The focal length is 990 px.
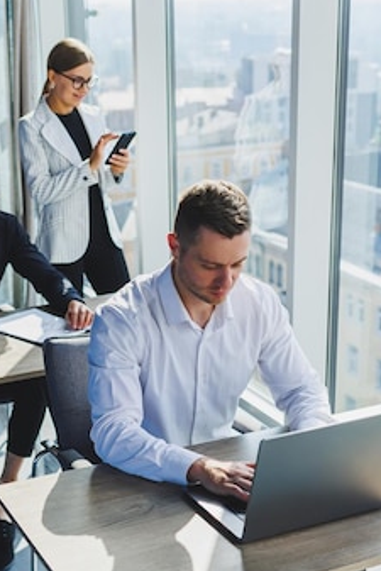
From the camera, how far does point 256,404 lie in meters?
4.23

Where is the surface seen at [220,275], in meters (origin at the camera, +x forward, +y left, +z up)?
(2.12, -0.06, 0.02)

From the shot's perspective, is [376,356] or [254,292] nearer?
[254,292]

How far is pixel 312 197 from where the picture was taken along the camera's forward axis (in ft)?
11.1

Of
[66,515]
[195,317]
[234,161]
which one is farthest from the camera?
[234,161]

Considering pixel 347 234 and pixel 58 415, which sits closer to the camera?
pixel 58 415

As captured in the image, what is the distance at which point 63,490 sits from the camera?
1.99 meters

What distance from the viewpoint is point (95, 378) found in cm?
217

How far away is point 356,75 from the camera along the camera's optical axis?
3.26m

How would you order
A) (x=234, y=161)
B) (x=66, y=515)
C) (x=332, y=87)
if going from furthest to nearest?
(x=234, y=161), (x=332, y=87), (x=66, y=515)

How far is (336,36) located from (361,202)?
1.74ft

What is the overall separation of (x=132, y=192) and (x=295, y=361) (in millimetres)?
2730

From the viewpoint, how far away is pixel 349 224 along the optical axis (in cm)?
341

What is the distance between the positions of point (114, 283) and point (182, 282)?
193 cm

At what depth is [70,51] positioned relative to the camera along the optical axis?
12.1 feet

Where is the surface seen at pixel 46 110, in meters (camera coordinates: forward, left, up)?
(3.86, 0.56, 0.67)

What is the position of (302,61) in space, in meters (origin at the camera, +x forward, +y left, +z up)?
(3.29, -0.36, 0.72)

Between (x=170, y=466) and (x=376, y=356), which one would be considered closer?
(x=170, y=466)

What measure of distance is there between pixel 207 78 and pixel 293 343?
2200 millimetres

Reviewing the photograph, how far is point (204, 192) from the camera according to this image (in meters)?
2.09

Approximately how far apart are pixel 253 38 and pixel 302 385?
6.26 ft

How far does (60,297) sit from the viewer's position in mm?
3275

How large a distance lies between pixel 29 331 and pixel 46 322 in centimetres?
8
